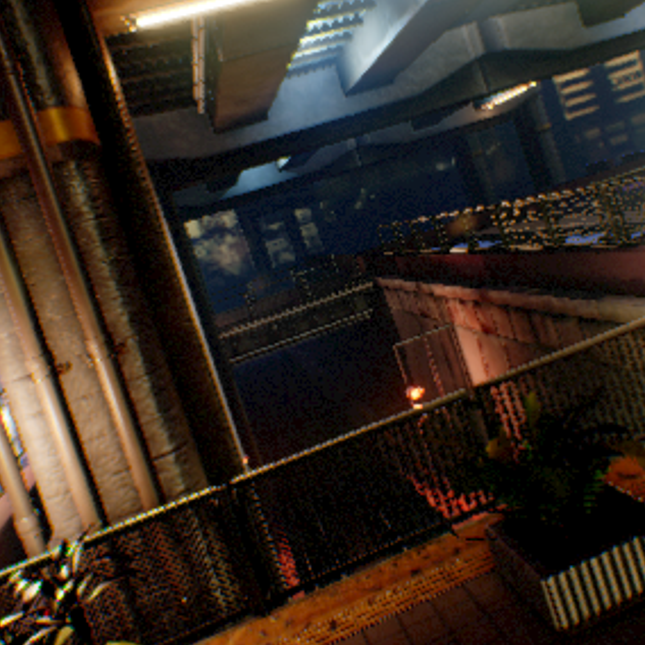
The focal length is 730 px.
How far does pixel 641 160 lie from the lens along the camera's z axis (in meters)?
38.9

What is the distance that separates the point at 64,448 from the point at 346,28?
19662mm

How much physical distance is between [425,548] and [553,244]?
10.2 metres

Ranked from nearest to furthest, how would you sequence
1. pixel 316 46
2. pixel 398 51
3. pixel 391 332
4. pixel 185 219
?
pixel 398 51 → pixel 316 46 → pixel 391 332 → pixel 185 219

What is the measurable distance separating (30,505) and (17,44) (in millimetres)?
4483

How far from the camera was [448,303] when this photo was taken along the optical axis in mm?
23198

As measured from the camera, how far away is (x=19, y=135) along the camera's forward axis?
259 inches

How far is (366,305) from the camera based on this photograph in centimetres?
3435

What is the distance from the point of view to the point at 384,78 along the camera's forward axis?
27384 mm

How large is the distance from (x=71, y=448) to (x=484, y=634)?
12.7ft

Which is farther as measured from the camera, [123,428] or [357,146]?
[357,146]

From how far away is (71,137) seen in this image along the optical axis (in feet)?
22.6

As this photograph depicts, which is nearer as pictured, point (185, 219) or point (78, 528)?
point (78, 528)

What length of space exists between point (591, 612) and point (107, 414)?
180 inches

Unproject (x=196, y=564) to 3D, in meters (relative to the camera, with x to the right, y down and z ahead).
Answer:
(-1.20, 2.30, 7.53)

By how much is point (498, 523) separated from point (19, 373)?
4.53 meters

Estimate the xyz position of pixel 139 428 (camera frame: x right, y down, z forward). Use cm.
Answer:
(-166, 92, 698)

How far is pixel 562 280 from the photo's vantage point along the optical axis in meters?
15.5

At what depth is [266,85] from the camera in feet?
72.0

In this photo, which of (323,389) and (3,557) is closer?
(3,557)

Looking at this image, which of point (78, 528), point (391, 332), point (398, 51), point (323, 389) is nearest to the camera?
point (78, 528)

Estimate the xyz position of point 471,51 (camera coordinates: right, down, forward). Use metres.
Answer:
(6.33, -11.55, 29.18)

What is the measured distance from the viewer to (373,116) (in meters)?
30.2
